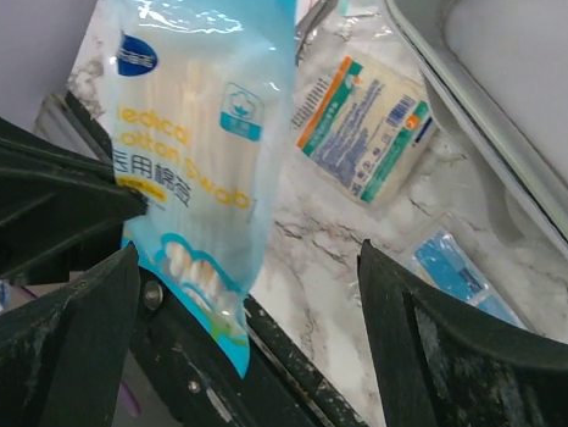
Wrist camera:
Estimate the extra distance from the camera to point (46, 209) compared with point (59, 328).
4.2in
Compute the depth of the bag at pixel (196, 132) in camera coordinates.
6.2in
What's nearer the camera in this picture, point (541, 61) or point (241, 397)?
Point (541, 61)
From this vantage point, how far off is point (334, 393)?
14.3in
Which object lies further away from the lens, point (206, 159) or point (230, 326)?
Point (230, 326)
